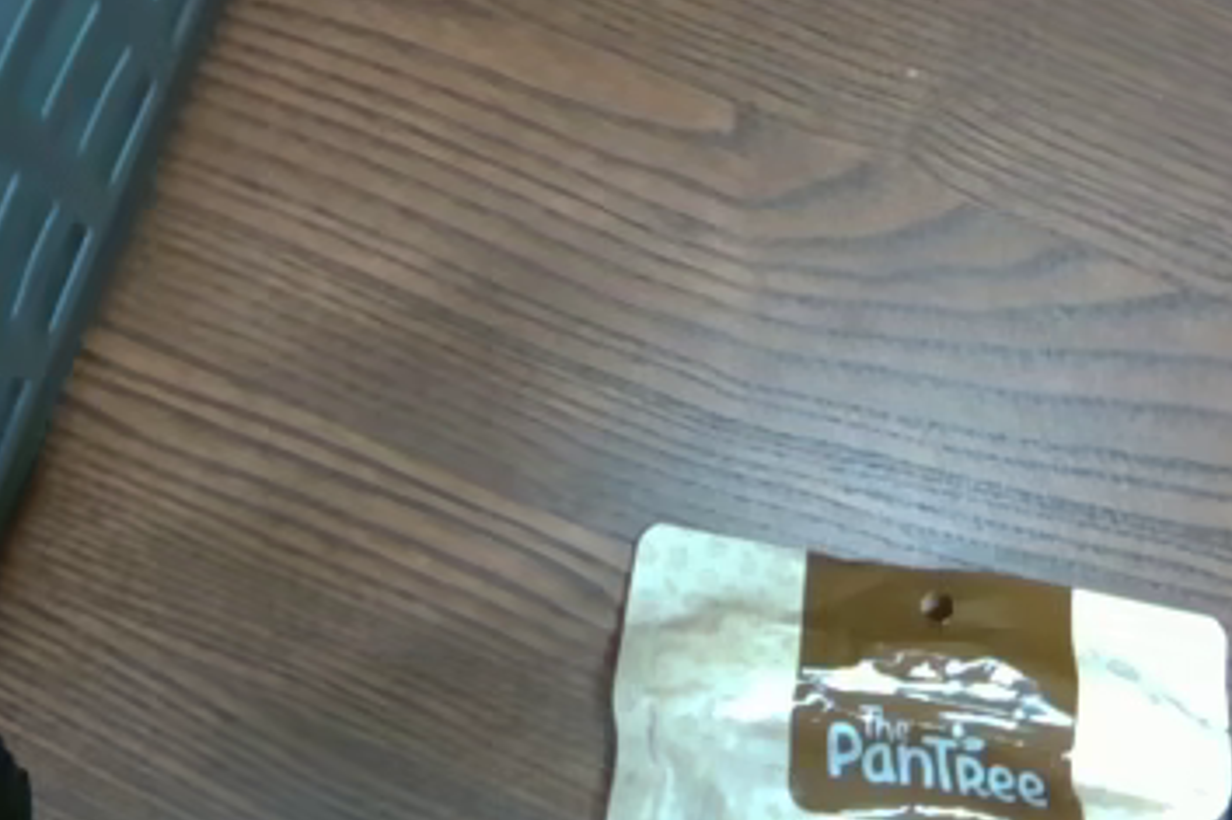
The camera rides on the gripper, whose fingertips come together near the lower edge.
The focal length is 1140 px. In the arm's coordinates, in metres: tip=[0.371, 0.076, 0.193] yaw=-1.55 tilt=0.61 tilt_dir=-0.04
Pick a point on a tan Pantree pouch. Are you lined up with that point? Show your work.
Tan Pantree pouch: pixel (926, 776)
Spot straight below the gripper: (569, 639)
Gap right in the picture ≈ 0.087 m
Gap up in the picture ≈ -0.031 m
Picture right, in the arm's axes = (cos(yaw), sin(yaw)) = (cos(-1.55), sin(-1.55)) = (0.021, -1.000)
Picture up, in the arm's axes = (-sin(yaw), cos(yaw)) = (1.000, 0.021)
Move = gap right × picture right + gap up × picture up = 0.087 × (0.021, -1.000) + (-0.031) × (1.000, 0.021) = (-0.029, -0.088) m
Target = tip + move = (0.371, 0.076) + (-0.029, -0.088) = (0.342, -0.012) m
Length of the move = √((-0.029)² + (-0.088)²) = 0.093 m
Lined up (within 0.02 m)? 0.093 ≥ 0.02, so no
